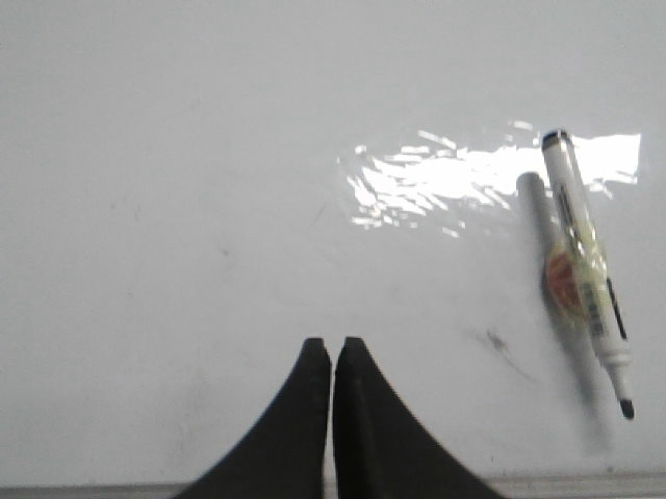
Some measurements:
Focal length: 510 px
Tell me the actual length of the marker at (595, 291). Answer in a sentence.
The estimated length of the marker at (595, 291) is 14.1 cm.
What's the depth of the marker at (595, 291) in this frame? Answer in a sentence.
The camera sees the marker at (595, 291) at a depth of 23.6 cm.
